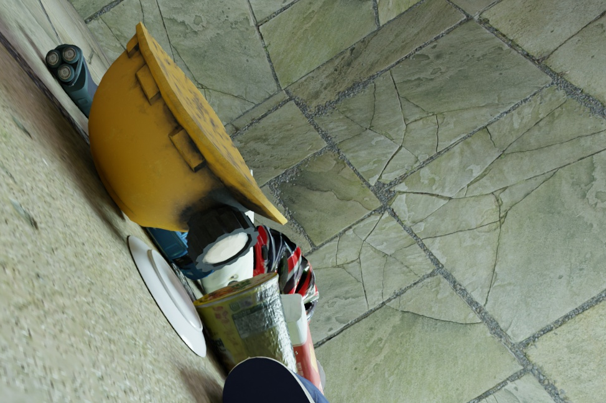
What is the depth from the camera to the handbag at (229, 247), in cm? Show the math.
Edges: (251, 211), (205, 293)
True size across the line of sight ≈ 13.0 cm
Apparent size = √((251 − 205)² + (293 − 211)²) = 94 px
Focal length ≈ 570 px
Distance = focal length × true size ÷ apparent size = 570 × 13.0 ÷ 94 = 78.8 cm
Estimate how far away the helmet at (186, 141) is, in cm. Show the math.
Edges: (142, 23), (273, 220)
True size across the line of sight ≈ 24.2 cm
Apparent size = √((273 − 142)² + (220 − 23)²) = 237 px
Distance = focal length × true size ÷ apparent size = 570 × 24.2 ÷ 237 = 58.2 cm
